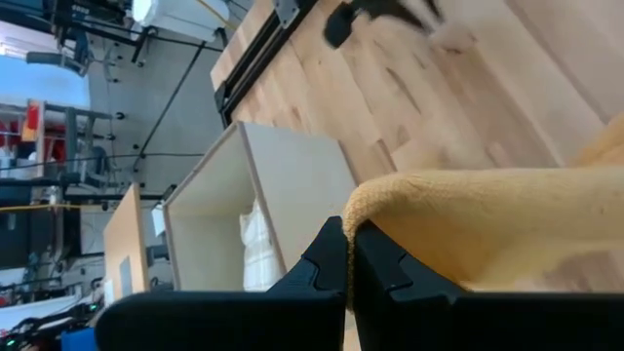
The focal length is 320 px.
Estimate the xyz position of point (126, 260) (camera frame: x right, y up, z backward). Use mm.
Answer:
(-1091, -477, -1814)

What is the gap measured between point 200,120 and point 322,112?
2497 millimetres

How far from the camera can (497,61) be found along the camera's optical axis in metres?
0.39

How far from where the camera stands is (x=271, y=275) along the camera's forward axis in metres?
0.48

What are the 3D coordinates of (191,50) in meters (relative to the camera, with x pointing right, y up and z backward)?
(-1.194, 1.247, -3.047)

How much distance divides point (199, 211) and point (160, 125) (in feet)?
10.85

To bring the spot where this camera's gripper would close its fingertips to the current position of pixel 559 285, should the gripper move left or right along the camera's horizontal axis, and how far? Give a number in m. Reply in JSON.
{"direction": "right", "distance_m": 0.251}

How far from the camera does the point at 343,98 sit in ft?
1.85

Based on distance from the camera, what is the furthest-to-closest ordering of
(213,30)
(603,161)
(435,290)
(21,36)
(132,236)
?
(21,36) > (213,30) > (132,236) > (603,161) > (435,290)

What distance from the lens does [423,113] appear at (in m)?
0.46

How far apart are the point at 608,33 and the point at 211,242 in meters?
0.62

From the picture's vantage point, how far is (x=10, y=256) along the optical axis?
6.523 feet

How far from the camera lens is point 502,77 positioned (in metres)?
0.39

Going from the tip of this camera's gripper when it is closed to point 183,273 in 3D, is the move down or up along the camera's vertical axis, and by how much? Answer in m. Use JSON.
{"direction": "down", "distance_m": 0.145}

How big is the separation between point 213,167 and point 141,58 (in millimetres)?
4386

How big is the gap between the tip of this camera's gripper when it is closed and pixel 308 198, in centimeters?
31.8

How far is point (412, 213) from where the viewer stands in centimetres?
10.6

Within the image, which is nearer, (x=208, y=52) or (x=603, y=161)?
(x=603, y=161)

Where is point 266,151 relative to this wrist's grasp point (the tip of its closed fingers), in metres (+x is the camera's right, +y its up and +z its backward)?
(-0.074, 0.055, -0.311)

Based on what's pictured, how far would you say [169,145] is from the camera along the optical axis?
3.27 meters

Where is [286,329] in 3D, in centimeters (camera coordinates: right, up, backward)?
(-0.3, -1.7, -3.6)

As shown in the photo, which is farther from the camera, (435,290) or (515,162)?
(515,162)

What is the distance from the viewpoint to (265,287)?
0.49 meters

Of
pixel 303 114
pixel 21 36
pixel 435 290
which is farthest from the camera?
pixel 21 36

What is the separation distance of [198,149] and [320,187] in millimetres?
2592

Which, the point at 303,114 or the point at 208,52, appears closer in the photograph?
the point at 303,114

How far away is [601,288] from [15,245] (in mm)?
2824
